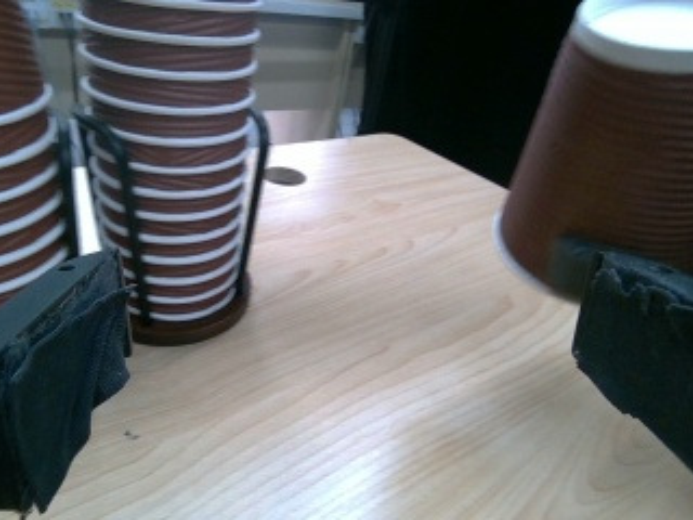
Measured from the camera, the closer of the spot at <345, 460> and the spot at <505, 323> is the spot at <345, 460>.
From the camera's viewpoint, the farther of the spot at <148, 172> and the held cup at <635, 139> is the spot at <148, 172>.
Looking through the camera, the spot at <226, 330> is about 29.9 centimeters away.
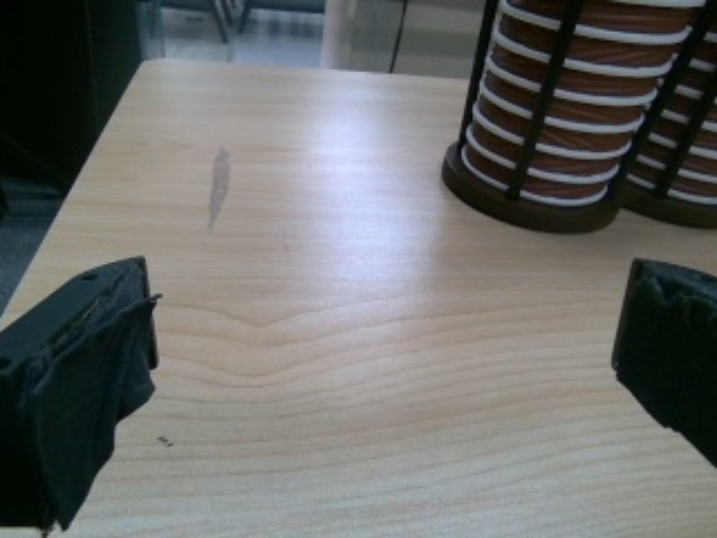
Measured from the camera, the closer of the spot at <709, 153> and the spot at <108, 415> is the spot at <108, 415>.
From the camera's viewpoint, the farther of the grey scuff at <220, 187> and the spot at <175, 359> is the grey scuff at <220, 187>.
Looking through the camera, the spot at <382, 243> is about 24.3 centimeters away.
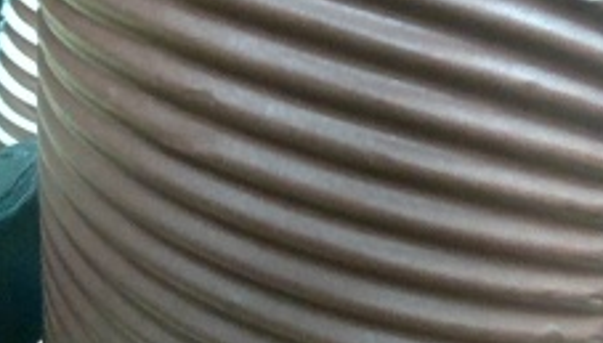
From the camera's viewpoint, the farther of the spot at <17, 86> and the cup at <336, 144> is the spot at <17, 86>.
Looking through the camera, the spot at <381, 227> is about 4.8 centimeters away.
